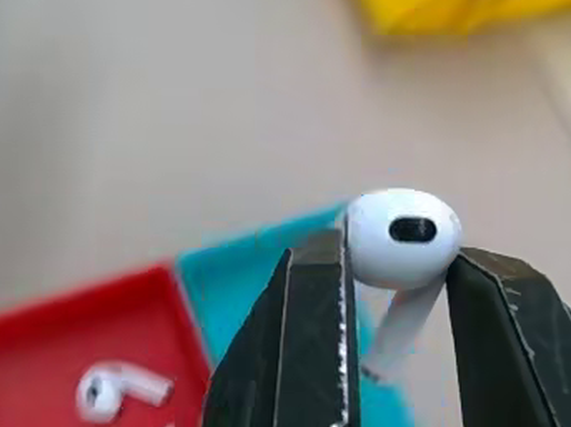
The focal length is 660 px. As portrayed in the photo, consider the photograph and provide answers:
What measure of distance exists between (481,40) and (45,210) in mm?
222

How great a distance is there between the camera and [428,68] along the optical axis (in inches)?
12.40

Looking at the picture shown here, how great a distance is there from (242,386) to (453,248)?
4.5 centimetres

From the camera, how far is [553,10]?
34.9 cm

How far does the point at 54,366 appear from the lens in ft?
0.76

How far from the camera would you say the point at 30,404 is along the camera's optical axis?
8.86 inches

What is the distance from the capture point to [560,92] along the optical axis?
13.10 inches

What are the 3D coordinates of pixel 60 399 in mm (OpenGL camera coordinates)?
(-75, -62, -227)

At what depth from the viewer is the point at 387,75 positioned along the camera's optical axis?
1.008 feet

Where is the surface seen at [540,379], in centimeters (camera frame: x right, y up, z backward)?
(2.5, -1.7, -6.4)

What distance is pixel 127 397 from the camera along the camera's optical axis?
0.23m

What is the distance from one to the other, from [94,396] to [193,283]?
0.05 metres

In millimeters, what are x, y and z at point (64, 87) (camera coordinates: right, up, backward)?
(-85, 49, -266)

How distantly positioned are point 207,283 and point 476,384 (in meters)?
0.17

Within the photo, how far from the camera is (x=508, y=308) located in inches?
2.89

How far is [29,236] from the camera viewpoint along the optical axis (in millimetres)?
243
